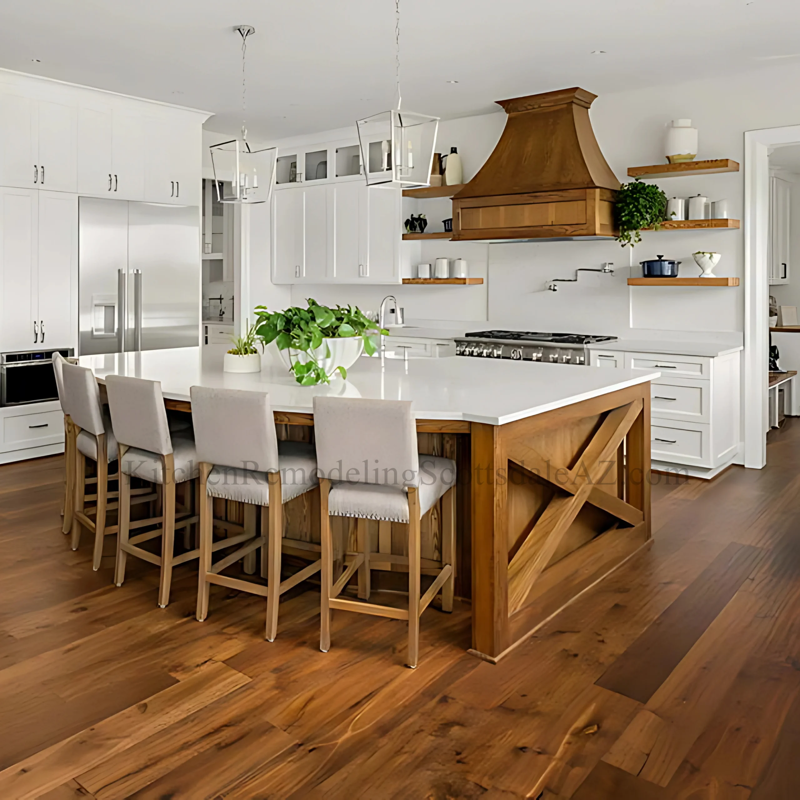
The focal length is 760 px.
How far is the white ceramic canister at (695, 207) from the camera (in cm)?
524.6
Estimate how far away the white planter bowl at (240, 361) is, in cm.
359.0
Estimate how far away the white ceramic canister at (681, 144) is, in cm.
519.9
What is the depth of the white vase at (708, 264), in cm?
522.7
